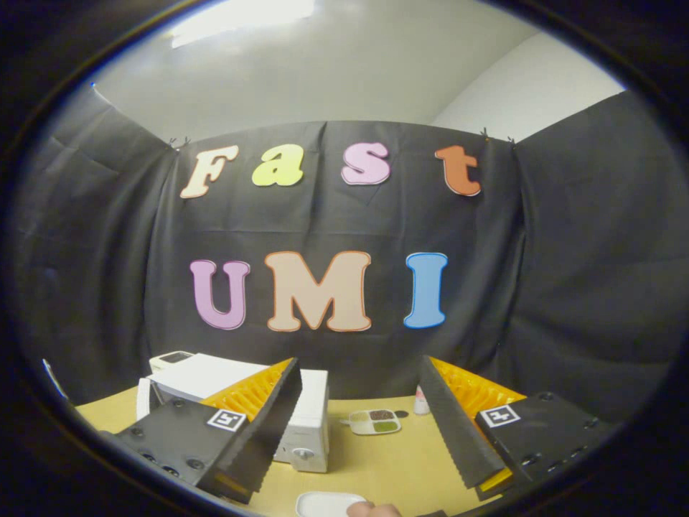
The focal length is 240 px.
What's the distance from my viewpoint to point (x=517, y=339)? 68.8 cm, roughly.
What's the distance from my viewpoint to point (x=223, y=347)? 76.7 cm, roughly.
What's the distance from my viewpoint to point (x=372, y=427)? 53.4 cm, roughly.
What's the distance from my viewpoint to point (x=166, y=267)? 79.5 cm, roughly.
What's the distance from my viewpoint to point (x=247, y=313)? 78.6 cm, roughly.
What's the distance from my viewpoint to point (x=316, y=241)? 80.9 cm, roughly.
